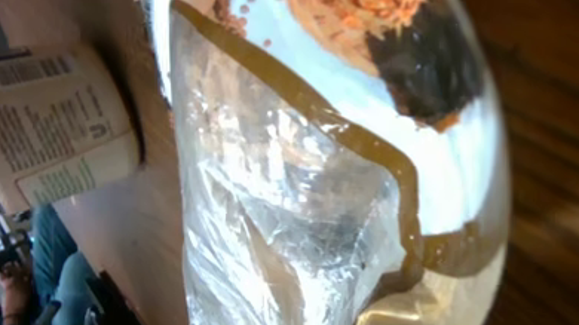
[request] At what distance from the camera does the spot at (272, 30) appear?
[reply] ~9.6 centimetres
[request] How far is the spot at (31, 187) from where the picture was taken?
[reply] ~20.7 centimetres
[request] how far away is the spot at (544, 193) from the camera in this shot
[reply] ~7.1 centimetres
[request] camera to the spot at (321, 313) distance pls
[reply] ~10.7 centimetres
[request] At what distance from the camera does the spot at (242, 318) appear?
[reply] ~13.9 centimetres
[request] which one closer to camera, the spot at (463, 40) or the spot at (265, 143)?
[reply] the spot at (463, 40)
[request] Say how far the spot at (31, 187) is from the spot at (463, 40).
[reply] ~18.8 centimetres
